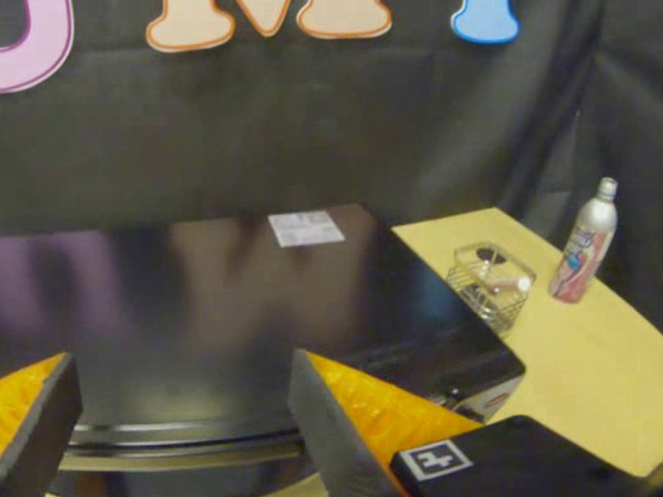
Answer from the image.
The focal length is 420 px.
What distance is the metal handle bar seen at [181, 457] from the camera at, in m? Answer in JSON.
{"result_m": 0.149}
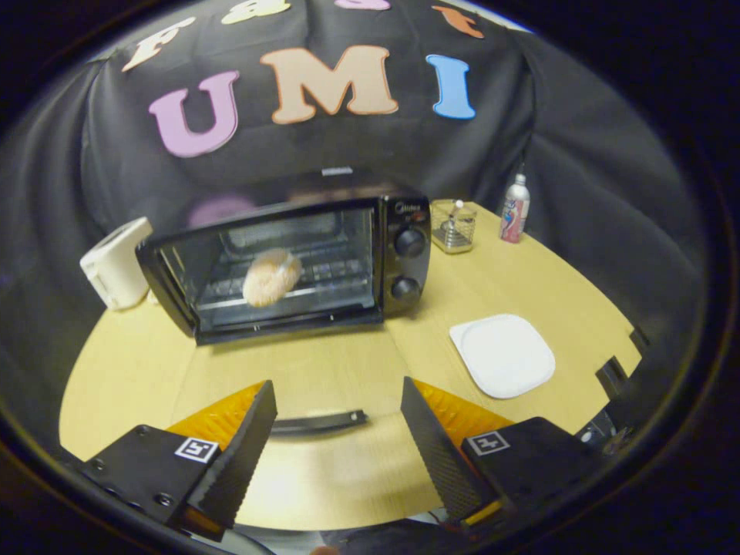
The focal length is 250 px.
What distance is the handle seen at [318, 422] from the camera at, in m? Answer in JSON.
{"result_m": 0.196}
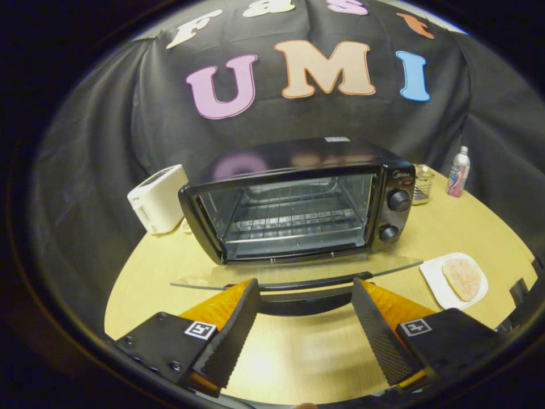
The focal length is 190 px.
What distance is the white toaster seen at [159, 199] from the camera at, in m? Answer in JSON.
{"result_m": 0.449}
